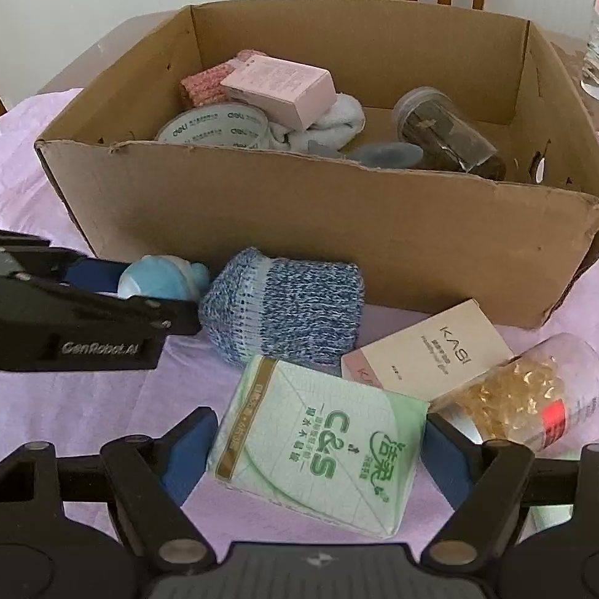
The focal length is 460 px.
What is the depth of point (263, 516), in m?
0.200
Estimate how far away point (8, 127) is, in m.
0.436
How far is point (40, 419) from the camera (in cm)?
23.2
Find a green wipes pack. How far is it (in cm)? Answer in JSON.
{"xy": [329, 448], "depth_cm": 12.8}
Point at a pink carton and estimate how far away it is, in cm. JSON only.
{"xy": [292, 93], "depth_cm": 27.8}
